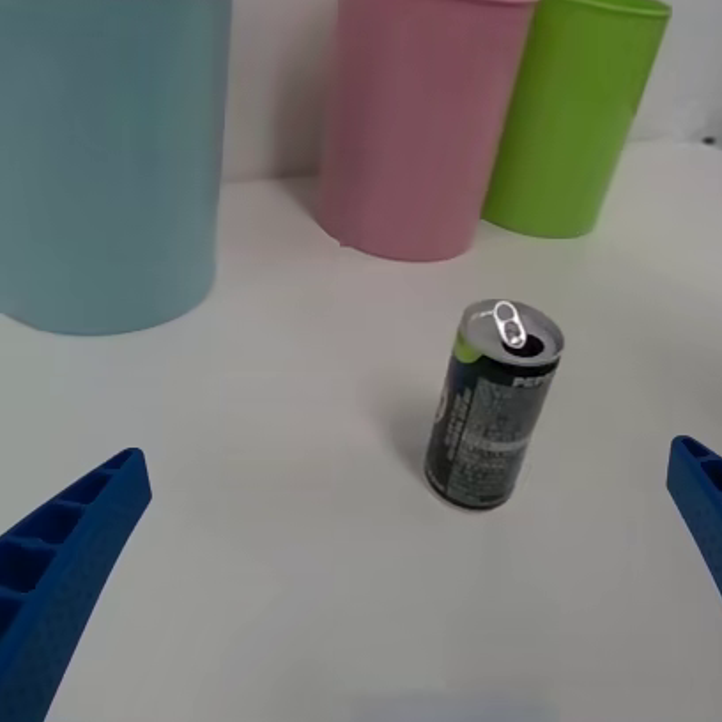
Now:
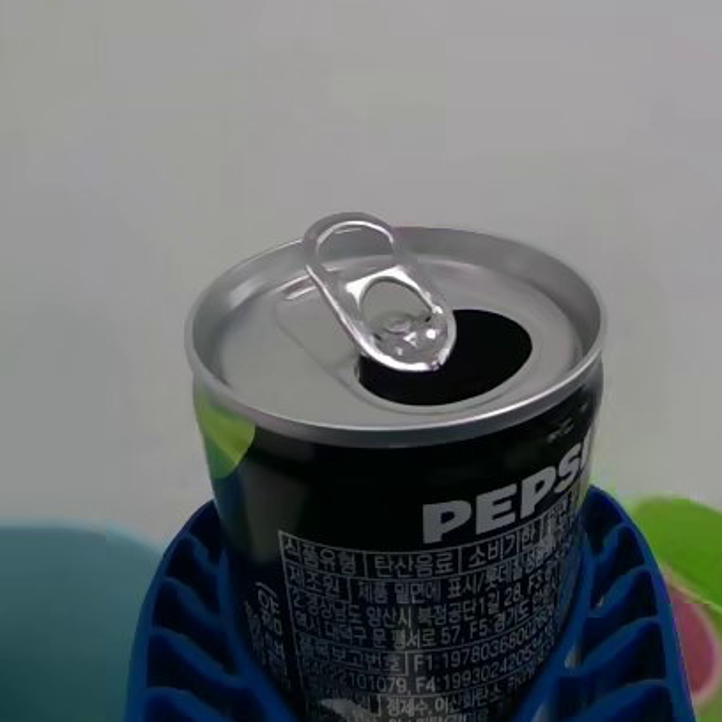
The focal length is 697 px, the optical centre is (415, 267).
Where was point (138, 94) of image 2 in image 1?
out of view
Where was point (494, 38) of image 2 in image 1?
out of view
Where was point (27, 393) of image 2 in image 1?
out of view
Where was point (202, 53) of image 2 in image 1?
out of view
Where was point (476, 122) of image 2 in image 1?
out of view
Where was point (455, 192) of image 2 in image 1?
out of view
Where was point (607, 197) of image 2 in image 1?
out of view
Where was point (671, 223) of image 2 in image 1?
out of view
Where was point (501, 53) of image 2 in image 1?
out of view
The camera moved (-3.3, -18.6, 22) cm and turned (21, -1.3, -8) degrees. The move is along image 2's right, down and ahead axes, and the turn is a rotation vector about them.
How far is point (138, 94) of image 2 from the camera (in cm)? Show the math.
Same point in image 1: out of view, so can't triangulate
Estimated depth ~ 32.5 cm
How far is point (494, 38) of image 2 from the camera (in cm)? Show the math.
Same point in image 1: out of view, so can't triangulate
Estimated depth ~ 39.1 cm
